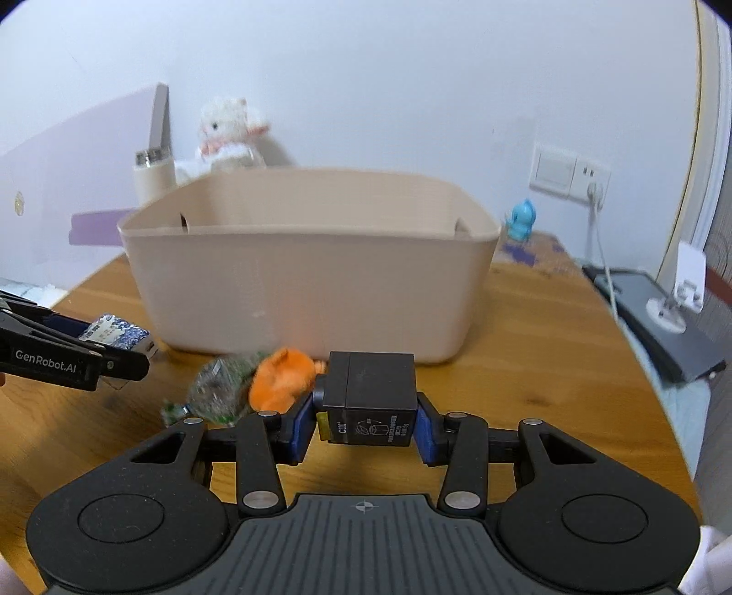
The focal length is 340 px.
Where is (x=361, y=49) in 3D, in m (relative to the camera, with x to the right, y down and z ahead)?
(-0.003, -0.497, 0.480)

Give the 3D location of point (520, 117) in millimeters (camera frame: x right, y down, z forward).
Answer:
(290, -377, 500)

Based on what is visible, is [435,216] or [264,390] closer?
[264,390]

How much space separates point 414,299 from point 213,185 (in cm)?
28.3

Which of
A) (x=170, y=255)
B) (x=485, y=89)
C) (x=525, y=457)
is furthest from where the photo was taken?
(x=485, y=89)

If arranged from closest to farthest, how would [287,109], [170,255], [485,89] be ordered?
[170,255]
[485,89]
[287,109]

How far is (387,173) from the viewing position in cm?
36.1

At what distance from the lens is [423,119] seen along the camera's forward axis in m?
0.543

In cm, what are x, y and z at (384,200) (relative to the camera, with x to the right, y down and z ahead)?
(2.4, -14.0, 37.6)

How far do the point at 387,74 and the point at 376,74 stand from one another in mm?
21

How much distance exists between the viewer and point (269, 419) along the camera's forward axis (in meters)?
0.098

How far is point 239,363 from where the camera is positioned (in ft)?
0.747

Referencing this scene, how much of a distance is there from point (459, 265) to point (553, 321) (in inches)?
8.33

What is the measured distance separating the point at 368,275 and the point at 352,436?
114mm

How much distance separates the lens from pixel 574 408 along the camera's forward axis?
24.4cm

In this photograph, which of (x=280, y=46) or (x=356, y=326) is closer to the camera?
(x=356, y=326)

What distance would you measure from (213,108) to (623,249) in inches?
34.95

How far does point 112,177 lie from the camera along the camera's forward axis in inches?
23.84

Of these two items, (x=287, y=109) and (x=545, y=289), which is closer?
(x=545, y=289)

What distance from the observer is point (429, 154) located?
0.580m

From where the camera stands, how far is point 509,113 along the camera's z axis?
501 millimetres

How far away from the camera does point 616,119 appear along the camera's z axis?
44.2 centimetres

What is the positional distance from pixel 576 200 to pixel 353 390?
67.3 centimetres
